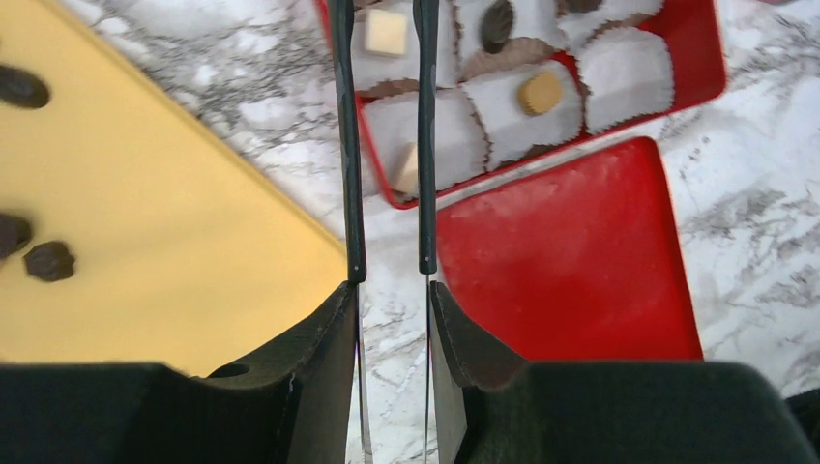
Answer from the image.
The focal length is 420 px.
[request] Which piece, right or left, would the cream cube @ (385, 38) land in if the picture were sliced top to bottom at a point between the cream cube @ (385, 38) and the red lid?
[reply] Left
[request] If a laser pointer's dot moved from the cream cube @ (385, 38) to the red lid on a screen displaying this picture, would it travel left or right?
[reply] Right
